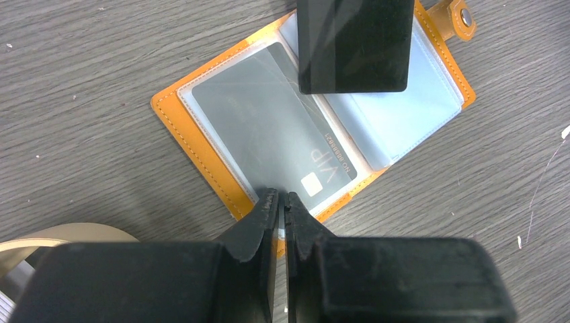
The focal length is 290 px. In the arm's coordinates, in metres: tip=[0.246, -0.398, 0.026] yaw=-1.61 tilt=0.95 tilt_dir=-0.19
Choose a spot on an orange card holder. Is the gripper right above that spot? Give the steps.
Orange card holder: at (202, 155)
Where the gripper would land: (276, 197)
Offset right in the picture ≈ -0.039 m
Offset up in the picture ≈ 0.020 m
Picture right, in the arm's axes = (cos(yaw), sin(yaw)) = (cos(-1.61), sin(-1.61)) = (-0.039, -0.999)
Picture up, in the arm's axes = (-sin(yaw), cos(yaw)) = (0.999, -0.039)
Move = offset right · picture right + offset up · picture up = -0.039 · (-0.039, -0.999) + 0.020 · (0.999, -0.039) = (0.022, 0.038) m
New position = tip + move = (0.246, -0.398) + (0.022, 0.038) = (0.268, -0.360) m
Length of the move = √(0.022² + 0.038²) = 0.044 m
Lined up (within 0.02 m)? 0.044 ≥ 0.02, so no
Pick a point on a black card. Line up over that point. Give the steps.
Black card: at (354, 44)
Where the gripper would land: (276, 197)
Offset right in the picture ≈ 0.031 m
Offset up in the picture ≈ 0.074 m
Picture right, in the arm's axes = (cos(yaw), sin(yaw)) = (cos(-1.61), sin(-1.61)) = (-0.039, -0.999)
Picture up, in the arm's axes = (-sin(yaw), cos(yaw)) = (0.999, -0.039)
Move = offset right · picture right + offset up · picture up = 0.031 · (-0.039, -0.999) + 0.074 · (0.999, -0.039) = (0.073, -0.034) m
New position = tip + move = (0.246, -0.398) + (0.073, -0.034) = (0.319, -0.432) m
Length of the move = √(0.073² + (-0.034)²) = 0.081 m
Lined up already (within 0.02 m)? 0.081 ≥ 0.02, so no
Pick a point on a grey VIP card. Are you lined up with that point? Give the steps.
Grey VIP card: at (269, 128)
Where the gripper would land: (276, 197)
Offset right in the picture ≈ -0.006 m
Offset up in the picture ≈ 0.035 m
Picture right, in the arm's axes = (cos(yaw), sin(yaw)) = (cos(-1.61), sin(-1.61)) = (-0.039, -0.999)
Picture up, in the arm's axes = (-sin(yaw), cos(yaw)) = (0.999, -0.039)
Move = offset right · picture right + offset up · picture up = -0.006 · (-0.039, -0.999) + 0.035 · (0.999, -0.039) = (0.035, 0.005) m
New position = tip + move = (0.246, -0.398) + (0.035, 0.005) = (0.281, -0.393) m
Length of the move = √(0.035² + 0.005²) = 0.035 m
Lined up (within 0.02 m)? 0.035 ≥ 0.02, so no
